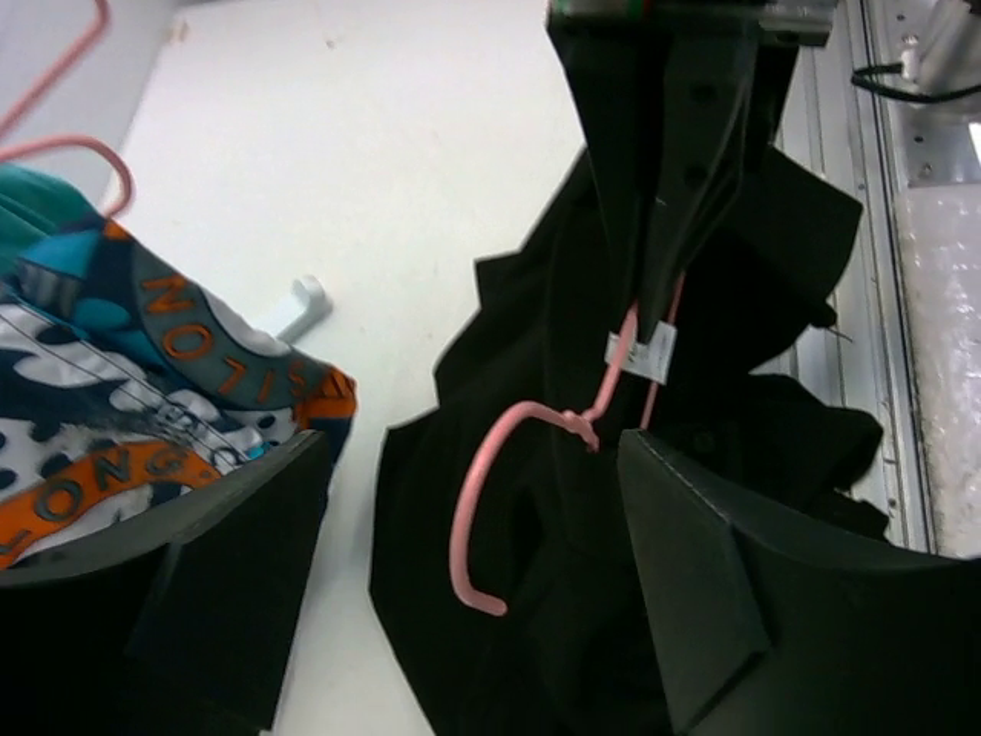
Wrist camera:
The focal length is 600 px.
Relative to where the shirt at (x=406, y=552) is, is the patterned garment at (x=154, y=384) closer to the lens or farther from it?
A) farther
B) closer
B) closer
In the picture, is the patterned garment at (x=154, y=384) further left or further right than the shirt at (x=406, y=552)?
A) right
B) left
B) left
As seen in the frame, should the patterned garment at (x=154, y=384) be carried up or down to reach the shirt at (x=406, y=552)?
A) up
B) down
B) down
